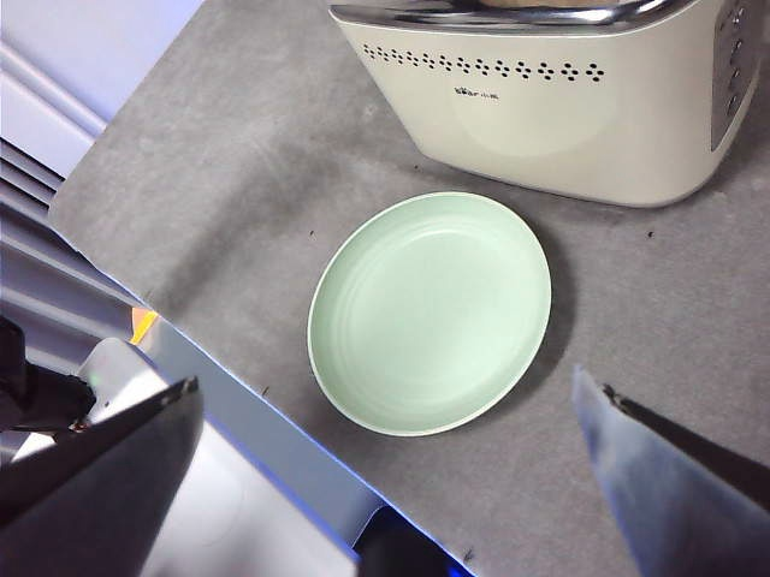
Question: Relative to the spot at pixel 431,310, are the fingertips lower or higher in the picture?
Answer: lower

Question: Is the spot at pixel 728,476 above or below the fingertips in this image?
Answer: below

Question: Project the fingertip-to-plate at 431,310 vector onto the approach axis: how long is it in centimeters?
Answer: approx. 27.6 centimetres

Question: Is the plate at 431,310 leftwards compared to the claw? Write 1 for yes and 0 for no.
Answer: 0

